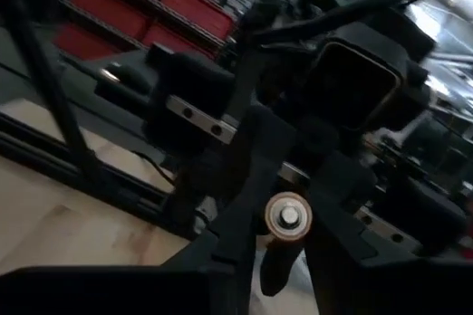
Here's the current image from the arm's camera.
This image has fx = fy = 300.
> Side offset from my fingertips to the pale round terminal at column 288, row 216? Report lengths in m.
Right: 0.003 m
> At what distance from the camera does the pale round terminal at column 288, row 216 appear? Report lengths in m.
0.090 m
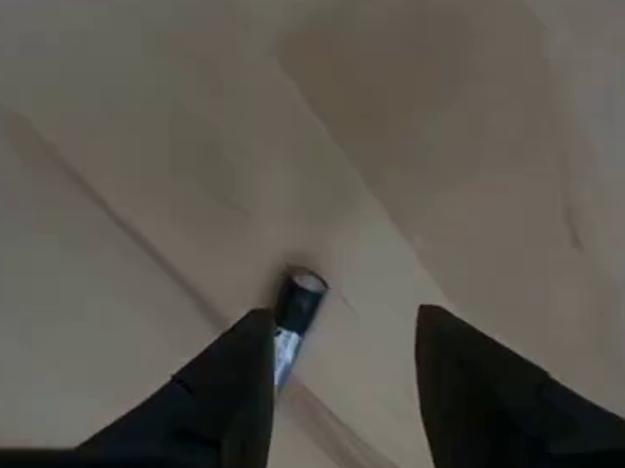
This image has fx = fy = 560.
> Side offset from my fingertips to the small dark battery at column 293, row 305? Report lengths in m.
Left: 0.008 m
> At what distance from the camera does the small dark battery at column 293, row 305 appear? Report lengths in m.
0.133 m
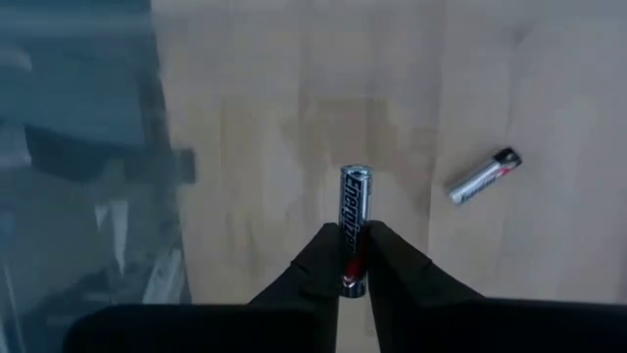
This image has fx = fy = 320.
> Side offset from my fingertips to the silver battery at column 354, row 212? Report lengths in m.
Right: 0.001 m
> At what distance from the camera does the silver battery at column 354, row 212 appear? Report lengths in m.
0.095 m
